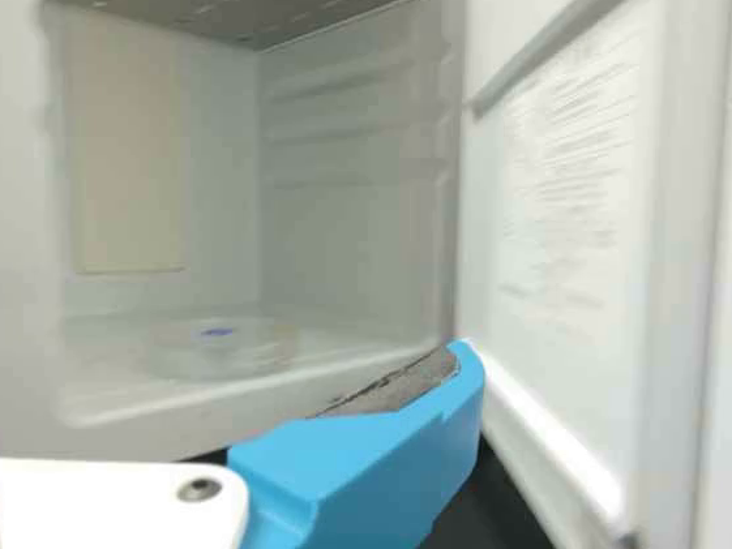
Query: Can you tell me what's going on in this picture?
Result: A blue gripper finger is held in front of an open, empty-looking white microwave with a clear round plate inside and its door open on the right.
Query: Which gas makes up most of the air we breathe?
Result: Nitrogen
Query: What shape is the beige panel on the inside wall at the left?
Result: The beige panel is a tall, upright rectangle.
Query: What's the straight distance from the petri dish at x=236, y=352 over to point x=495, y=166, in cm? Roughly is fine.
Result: 20 centimeters
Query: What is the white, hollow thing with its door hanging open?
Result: It looks like a microwave oven.
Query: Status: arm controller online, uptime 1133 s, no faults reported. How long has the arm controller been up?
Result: 1133 seconds
